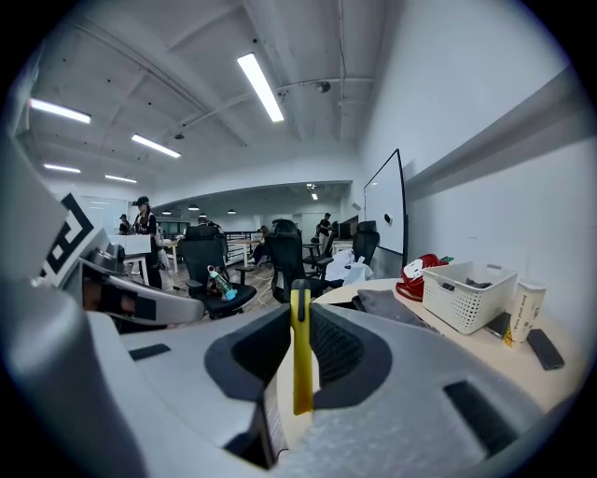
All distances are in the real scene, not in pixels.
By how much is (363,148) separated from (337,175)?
77.7 centimetres

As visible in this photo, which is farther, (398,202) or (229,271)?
(229,271)

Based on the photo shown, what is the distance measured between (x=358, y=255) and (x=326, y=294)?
1.305 metres

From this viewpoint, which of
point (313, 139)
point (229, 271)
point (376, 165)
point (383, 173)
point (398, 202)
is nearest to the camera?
point (398, 202)

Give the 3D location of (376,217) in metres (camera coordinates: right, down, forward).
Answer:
(0.947, -0.232, 1.600)

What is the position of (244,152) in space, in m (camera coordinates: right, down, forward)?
(-1.490, -2.268, 3.368)

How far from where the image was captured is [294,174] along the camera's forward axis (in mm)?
3103

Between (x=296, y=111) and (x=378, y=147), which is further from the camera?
(x=296, y=111)

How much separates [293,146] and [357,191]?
1893 mm

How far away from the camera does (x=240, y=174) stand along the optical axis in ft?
11.195

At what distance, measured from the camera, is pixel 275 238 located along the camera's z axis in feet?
4.202

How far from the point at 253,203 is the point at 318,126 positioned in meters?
3.337

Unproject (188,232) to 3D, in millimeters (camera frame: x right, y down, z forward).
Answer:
(-1163, -30, 1256)

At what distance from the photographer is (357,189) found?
2.731 meters

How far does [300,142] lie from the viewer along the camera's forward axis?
303.8 centimetres

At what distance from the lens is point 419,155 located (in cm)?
80.3

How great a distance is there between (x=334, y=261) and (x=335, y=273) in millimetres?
163

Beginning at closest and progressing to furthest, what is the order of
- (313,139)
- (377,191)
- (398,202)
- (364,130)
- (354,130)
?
(398,202) → (377,191) → (364,130) → (354,130) → (313,139)

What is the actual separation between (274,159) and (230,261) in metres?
3.151

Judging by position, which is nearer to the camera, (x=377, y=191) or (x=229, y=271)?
(x=377, y=191)

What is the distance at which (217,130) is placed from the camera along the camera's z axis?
9.024 ft

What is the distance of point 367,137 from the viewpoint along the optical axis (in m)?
1.972

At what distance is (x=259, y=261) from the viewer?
13.035 ft
